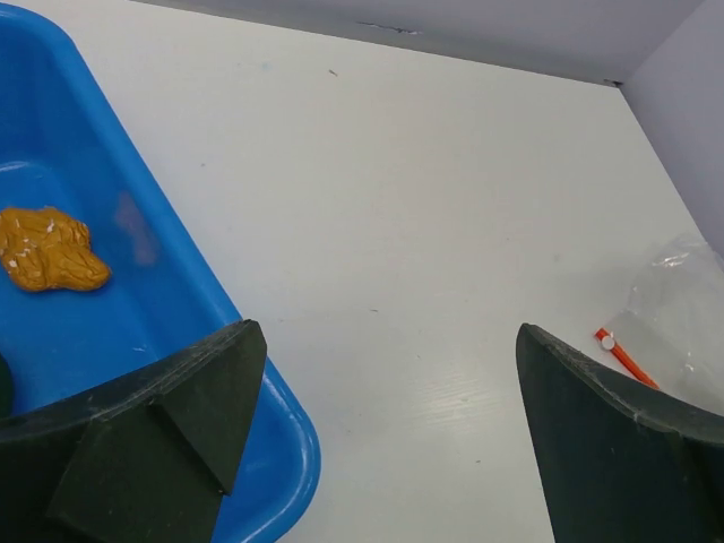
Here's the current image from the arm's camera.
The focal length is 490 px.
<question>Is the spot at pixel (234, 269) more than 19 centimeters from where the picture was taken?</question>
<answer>Yes.</answer>
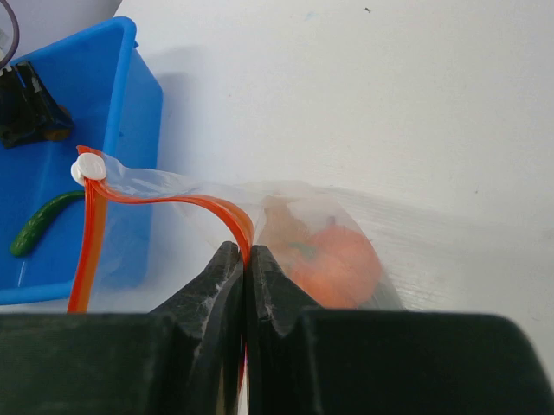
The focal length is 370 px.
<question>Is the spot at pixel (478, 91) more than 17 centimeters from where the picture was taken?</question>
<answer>Yes.</answer>
